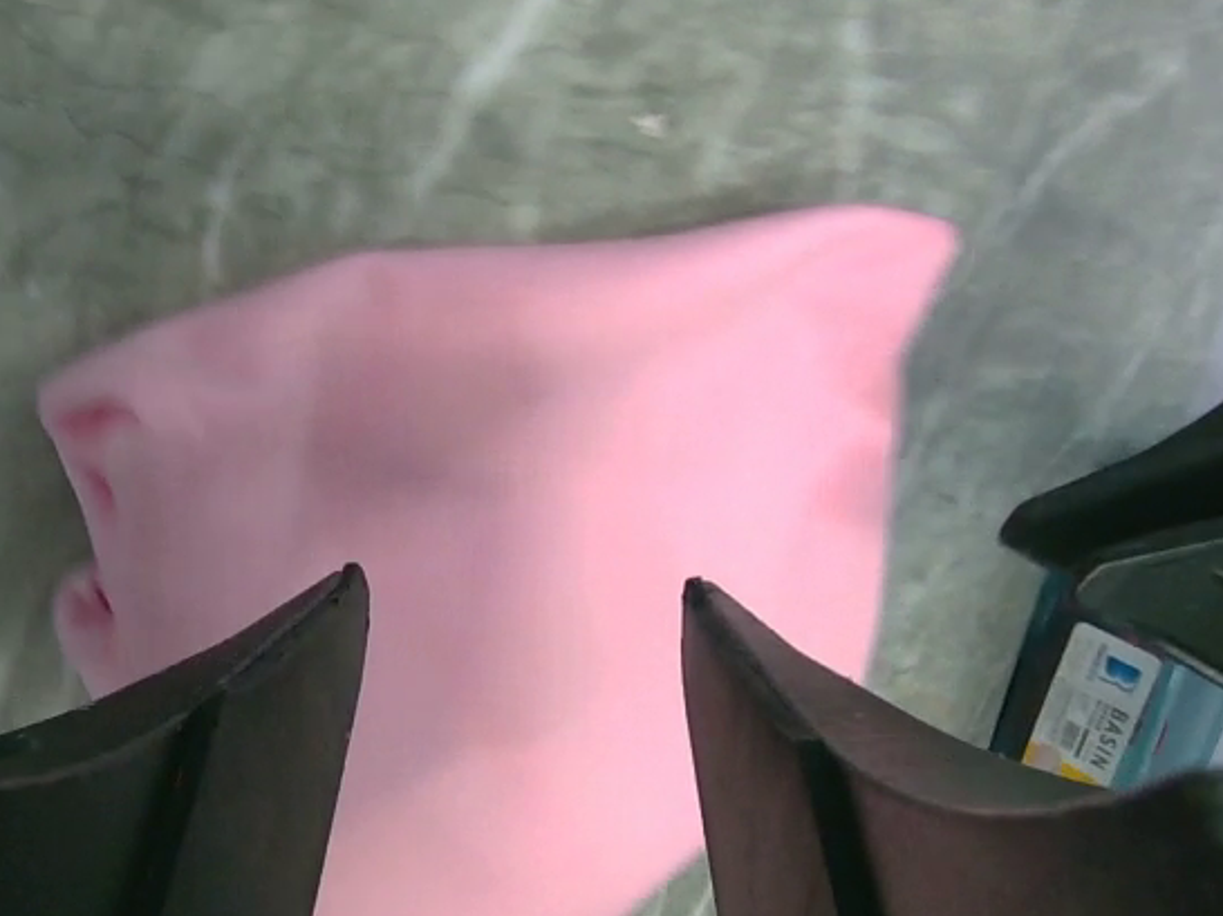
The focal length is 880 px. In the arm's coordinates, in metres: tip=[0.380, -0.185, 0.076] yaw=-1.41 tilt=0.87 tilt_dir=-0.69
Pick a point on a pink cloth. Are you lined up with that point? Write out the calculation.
Pink cloth: pixel (543, 435)
Going straight down, the gripper lands at: (370, 512)
Gap right in the picture ≈ 0.044 m
Gap up in the picture ≈ 0.010 m
Picture right, in the arm's axes = (cos(yaw), sin(yaw)) = (cos(-1.41), sin(-1.41)) = (0.160, -0.987)
Picture up, in the arm's axes = (-sin(yaw), cos(yaw)) = (0.987, 0.160)
Move = gap right * picture right + gap up * picture up = 0.044 * (0.160, -0.987) + 0.010 * (0.987, 0.160) = (0.017, -0.042) m
Target = tip + move = (0.380, -0.185) + (0.017, -0.042) = (0.397, -0.227) m
Distance to move = sqrt(0.017^2 + (-0.042)^2) = 0.045 m
Lined up (within 0.02 m)? 0.045 >= 0.02, so no
